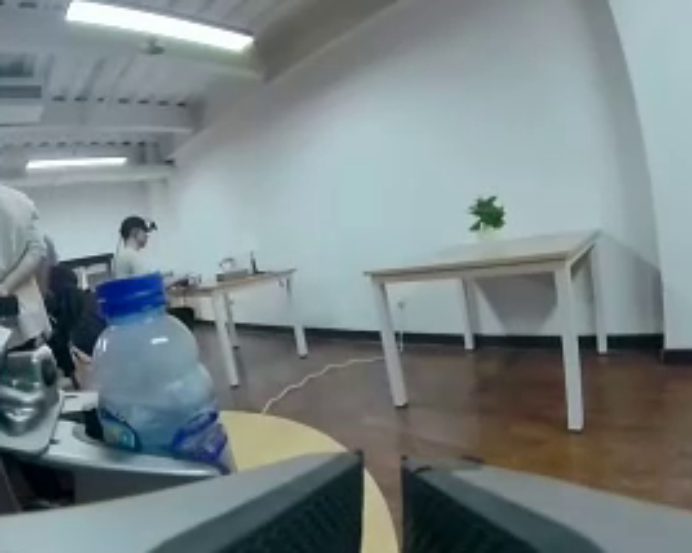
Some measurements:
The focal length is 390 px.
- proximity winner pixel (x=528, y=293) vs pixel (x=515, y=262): pixel (x=515, y=262)
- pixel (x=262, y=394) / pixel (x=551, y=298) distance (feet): 6
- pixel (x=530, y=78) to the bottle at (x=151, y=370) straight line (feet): 8
